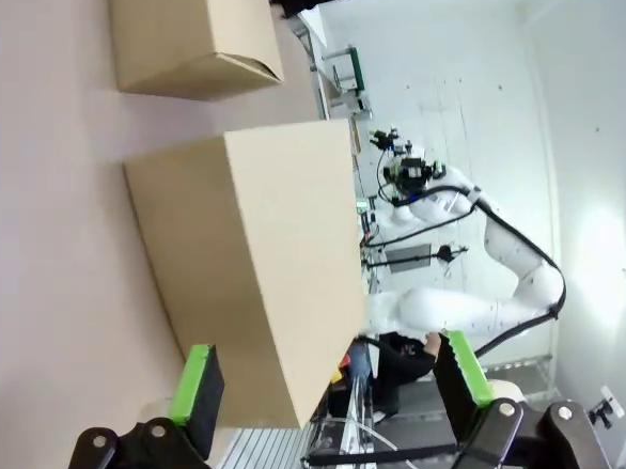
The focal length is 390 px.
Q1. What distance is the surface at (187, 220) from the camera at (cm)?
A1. roughly 25.9 cm

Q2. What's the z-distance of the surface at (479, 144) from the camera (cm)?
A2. roughly 328.1 cm

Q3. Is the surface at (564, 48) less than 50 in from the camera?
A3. no

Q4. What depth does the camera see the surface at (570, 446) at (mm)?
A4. roughly 69 mm

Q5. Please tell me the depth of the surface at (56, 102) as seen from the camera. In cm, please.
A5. roughly 19.7 cm

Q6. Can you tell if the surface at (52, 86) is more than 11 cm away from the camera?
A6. yes

